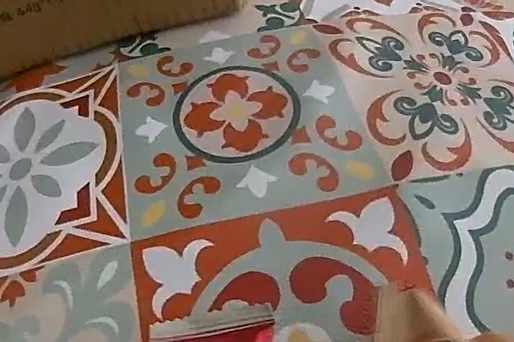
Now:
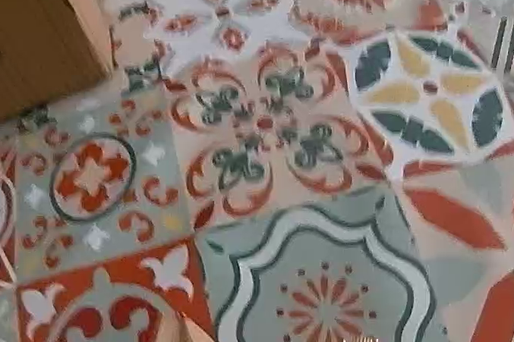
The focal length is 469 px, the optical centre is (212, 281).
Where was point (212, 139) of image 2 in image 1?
[389, 85]
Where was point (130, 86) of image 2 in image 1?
[268, 23]
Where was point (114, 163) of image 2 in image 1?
[266, 98]
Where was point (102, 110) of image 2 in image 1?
[235, 43]
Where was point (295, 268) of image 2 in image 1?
out of view
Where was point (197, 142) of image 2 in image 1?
[372, 86]
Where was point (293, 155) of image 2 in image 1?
[482, 113]
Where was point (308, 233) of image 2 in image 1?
out of view
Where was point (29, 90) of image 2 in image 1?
[142, 9]
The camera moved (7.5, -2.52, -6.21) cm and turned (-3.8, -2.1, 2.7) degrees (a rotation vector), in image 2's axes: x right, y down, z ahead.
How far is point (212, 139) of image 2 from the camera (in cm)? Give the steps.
Match in image 1: (389, 85)
Lens distortion: too large to triangulate
Depth by eye ≈ 22.6 cm
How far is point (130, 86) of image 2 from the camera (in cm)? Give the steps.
Match in image 1: (268, 23)
Lens distortion: too large to triangulate
Depth by eye ≈ 25.1 cm
